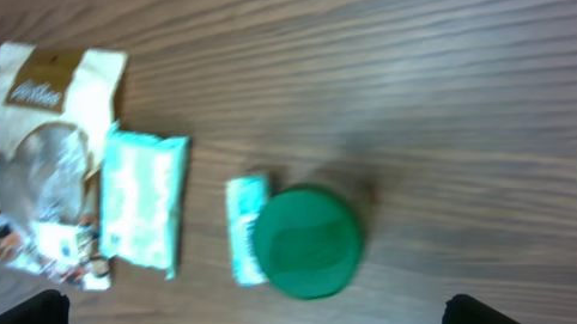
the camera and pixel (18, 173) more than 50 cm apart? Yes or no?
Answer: no
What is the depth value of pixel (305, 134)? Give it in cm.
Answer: 29.8 cm
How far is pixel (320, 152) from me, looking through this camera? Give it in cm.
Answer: 29.6 cm
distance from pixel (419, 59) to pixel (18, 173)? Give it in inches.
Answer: 14.1 in
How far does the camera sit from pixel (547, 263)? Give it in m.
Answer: 0.260 m
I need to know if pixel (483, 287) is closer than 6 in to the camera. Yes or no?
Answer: no
